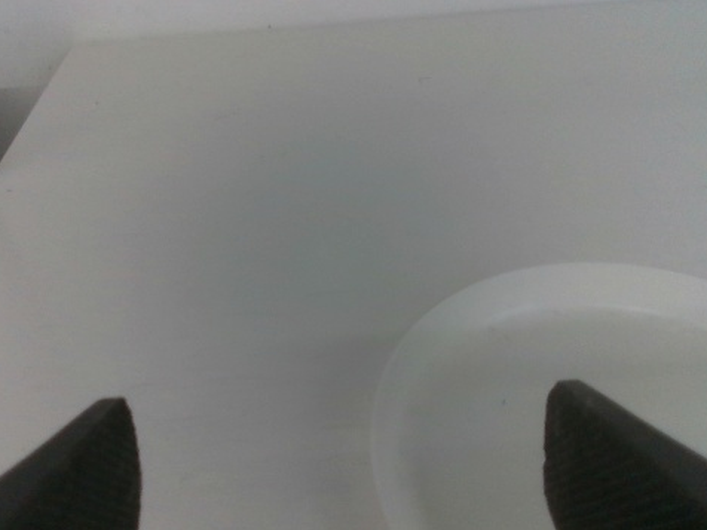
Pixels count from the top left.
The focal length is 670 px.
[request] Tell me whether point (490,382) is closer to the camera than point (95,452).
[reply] No
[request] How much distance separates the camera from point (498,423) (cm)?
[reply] About 26.2 centimeters
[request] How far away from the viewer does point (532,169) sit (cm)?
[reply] About 40.1 centimeters
